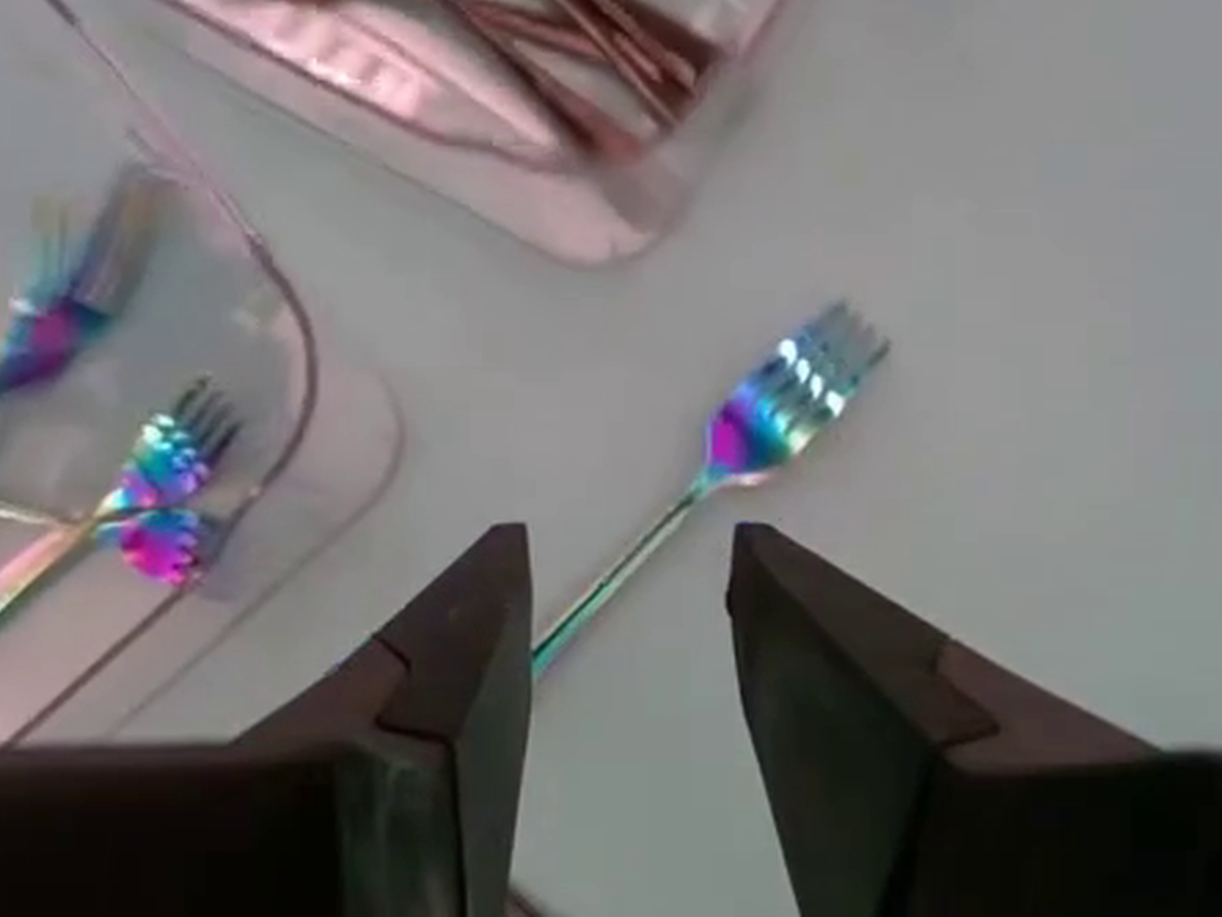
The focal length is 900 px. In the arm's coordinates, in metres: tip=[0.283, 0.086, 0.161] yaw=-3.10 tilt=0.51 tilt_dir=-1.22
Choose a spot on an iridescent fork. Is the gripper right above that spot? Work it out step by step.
Iridescent fork: pixel (788, 397)
Going straight down, the gripper lands at: (679, 548)
Offset right in the picture ≈ 0.032 m
Offset up in the picture ≈ 0.044 m
Picture right, in the arm's axes = (cos(yaw), sin(yaw)) = (cos(-3.10), sin(-3.10)) = (-0.999, -0.042)
Picture up, in the arm's axes = (-sin(yaw), cos(yaw)) = (0.042, -0.999)
Move = offset right · picture right + offset up · picture up = 0.032 · (-0.999, -0.042) + 0.044 · (0.042, -0.999) = (-0.030, -0.045) m
Goal = tip + move = (0.283, 0.086) + (-0.030, -0.045) = (0.253, 0.041) m
Distance to move = √((-0.030)² + (-0.045)²) = 0.054 m
Lined up (within 0.02 m)? 0.054 ≥ 0.02, so no
